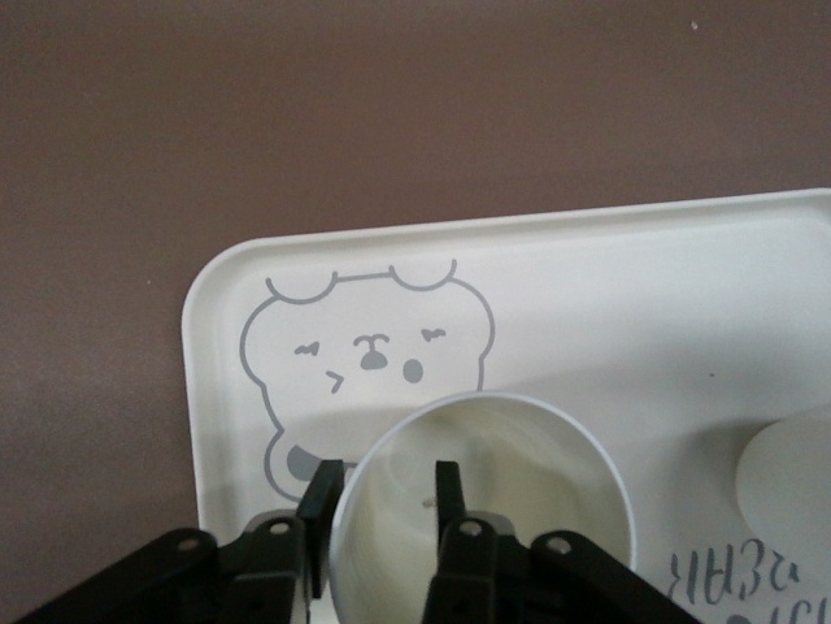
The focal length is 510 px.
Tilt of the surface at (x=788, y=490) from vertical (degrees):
3°
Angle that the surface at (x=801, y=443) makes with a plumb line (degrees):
8°
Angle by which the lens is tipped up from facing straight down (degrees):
9°
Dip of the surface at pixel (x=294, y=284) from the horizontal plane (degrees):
1°
